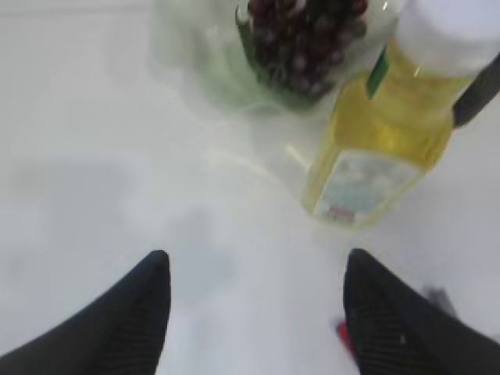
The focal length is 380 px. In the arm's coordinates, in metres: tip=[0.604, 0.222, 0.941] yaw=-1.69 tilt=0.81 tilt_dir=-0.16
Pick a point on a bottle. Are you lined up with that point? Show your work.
Bottle: at (382, 132)
Where the gripper would land if lowered vertically: (242, 322)
Gap right in the picture ≈ 0.065 m
Gap up in the picture ≈ 0.081 m
Picture right, in the arm's axes = (cos(yaw), sin(yaw)) = (cos(-1.69), sin(-1.69)) = (-0.119, -0.993)
Picture up, in the arm's axes = (-sin(yaw), cos(yaw)) = (0.993, -0.119)
Move = gap right · picture right + gap up · picture up = 0.065 · (-0.119, -0.993) + 0.081 · (0.993, -0.119) = (0.073, -0.074) m
Goal = tip + move = (0.604, 0.222) + (0.073, -0.074) = (0.677, 0.148) m
Length of the move = √(0.073² + (-0.074)²) = 0.104 m
Lined up (within 0.02 m)? 0.104 ≥ 0.02, so no
